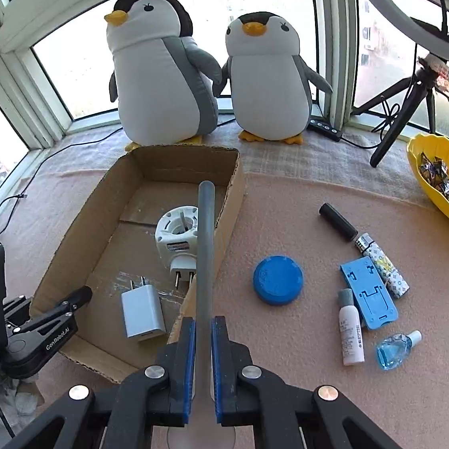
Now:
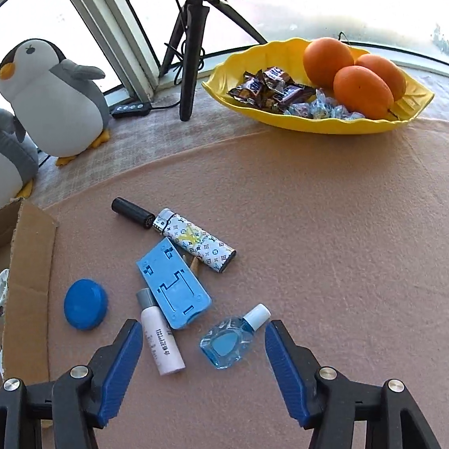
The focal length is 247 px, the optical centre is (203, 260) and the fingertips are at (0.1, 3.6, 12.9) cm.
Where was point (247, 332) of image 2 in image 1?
[407, 347]
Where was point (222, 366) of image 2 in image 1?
[385, 368]
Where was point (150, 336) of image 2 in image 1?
[351, 329]
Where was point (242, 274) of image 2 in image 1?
[407, 306]
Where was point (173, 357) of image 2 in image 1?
[361, 351]
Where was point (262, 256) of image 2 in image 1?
[420, 298]
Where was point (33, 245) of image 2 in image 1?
[235, 201]
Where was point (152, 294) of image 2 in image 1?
[354, 296]
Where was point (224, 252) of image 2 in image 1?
[404, 286]
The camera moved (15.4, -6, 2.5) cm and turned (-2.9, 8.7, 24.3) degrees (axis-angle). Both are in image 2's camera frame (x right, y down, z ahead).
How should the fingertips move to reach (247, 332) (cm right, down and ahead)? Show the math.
In image 1: (407, 347)
Lens distortion: too large to triangulate
Depth by eye ≈ 17.1 cm
Right of the camera ≈ 3.2 cm
Down from the camera ≈ 5.1 cm
Offset = (right, down, depth) − fingertips = (3.2, 5.1, 17.1) − (0.1, 3.6, 12.9) = (3.1, 1.5, 4.2) cm
Is that point where the fingertips would close? no
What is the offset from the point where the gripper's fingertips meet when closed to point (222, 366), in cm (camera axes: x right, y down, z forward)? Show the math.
In image 1: (385, 368)
Lens distortion: too large to triangulate
Depth by eye ≈ 17.0 cm
Right of the camera ≈ 1.4 cm
Down from the camera ≈ 7.8 cm
Offset = (right, down, depth) − fingertips = (1.4, 7.8, 17.0) − (0.1, 3.6, 12.9) = (1.3, 4.2, 4.1) cm
Is that point where the fingertips would close? no
